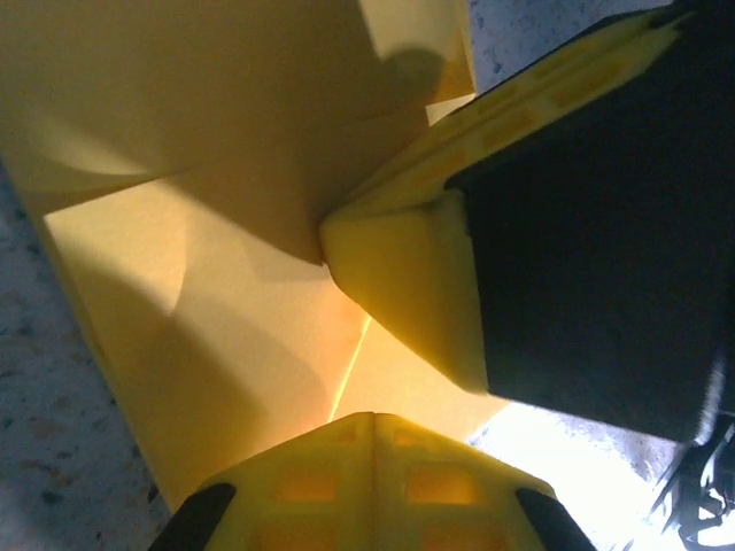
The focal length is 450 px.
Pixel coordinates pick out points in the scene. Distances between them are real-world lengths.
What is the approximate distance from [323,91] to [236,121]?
0.062 ft

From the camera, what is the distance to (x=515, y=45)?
0.115 m

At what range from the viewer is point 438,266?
61mm

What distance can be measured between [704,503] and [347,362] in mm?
299

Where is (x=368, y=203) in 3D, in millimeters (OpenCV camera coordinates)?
(0, -12, 77)

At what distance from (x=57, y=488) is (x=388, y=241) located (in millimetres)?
66

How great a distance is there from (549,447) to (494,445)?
35 millimetres

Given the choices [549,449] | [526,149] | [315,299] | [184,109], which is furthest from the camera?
[549,449]

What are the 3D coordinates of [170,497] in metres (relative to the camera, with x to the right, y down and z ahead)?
(-0.036, 0.041, 0.082)

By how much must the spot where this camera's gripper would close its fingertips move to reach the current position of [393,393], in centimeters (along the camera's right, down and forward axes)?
(0.5, -0.5, 1.8)

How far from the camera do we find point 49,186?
6.3 centimetres

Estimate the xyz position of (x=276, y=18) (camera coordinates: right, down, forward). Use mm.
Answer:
(-16, -45, 78)

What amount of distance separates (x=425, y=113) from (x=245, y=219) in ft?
0.159

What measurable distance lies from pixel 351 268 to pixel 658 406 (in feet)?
0.172

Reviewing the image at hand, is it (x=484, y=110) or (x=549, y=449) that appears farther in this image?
(x=549, y=449)

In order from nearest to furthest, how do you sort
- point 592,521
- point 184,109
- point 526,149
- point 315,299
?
point 526,149 < point 184,109 < point 315,299 < point 592,521

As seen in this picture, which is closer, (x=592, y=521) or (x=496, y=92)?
(x=496, y=92)

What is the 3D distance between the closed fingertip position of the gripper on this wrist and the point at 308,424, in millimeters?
15

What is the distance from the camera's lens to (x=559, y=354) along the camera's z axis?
6.3 centimetres

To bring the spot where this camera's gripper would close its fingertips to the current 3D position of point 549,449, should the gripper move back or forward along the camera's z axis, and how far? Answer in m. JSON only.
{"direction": "forward", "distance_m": 0.070}

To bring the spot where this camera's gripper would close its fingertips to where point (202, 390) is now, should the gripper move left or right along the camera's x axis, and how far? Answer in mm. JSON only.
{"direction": "left", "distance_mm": 32}

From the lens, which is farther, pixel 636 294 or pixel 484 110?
pixel 484 110

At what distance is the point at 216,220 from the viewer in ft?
0.256

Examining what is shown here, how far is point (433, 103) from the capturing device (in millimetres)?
102

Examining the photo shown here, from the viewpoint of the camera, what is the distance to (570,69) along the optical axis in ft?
0.229

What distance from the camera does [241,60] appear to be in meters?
0.076

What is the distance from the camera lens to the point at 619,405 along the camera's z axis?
6.5 cm
